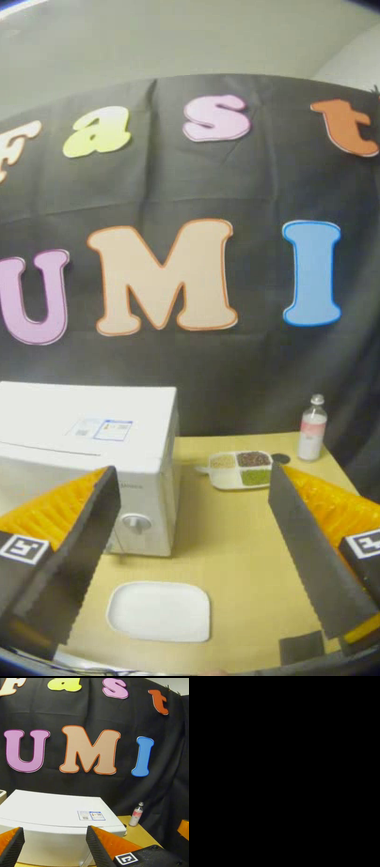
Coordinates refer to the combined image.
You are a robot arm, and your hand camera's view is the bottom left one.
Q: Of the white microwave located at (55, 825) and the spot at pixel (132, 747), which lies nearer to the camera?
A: The nearer one is the white microwave located at (55, 825).
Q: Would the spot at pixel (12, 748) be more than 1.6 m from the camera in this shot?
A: no
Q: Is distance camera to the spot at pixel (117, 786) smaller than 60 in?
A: yes
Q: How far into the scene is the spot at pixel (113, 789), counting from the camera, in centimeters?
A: Approximately 79.3 cm.
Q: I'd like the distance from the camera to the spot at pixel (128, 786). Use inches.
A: It's roughly 32.3 in from the lens.
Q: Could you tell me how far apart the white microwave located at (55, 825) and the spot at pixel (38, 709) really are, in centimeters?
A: Roughly 75.6 cm in a straight line.
